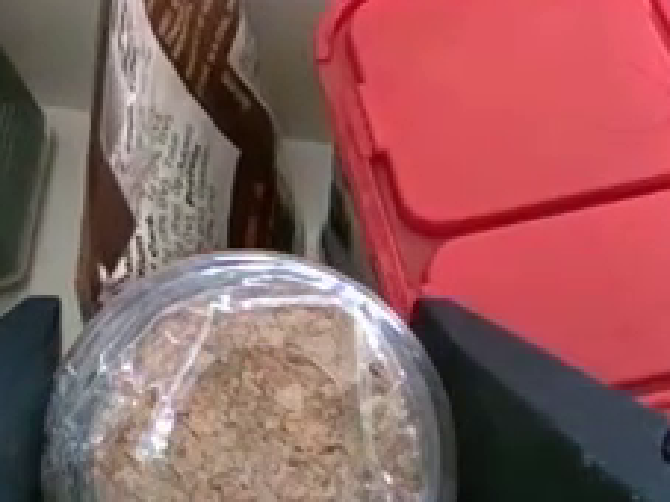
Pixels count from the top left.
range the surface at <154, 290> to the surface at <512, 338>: 36 millimeters
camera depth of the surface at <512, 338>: 100 millimeters
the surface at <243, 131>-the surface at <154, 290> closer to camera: the surface at <154, 290>
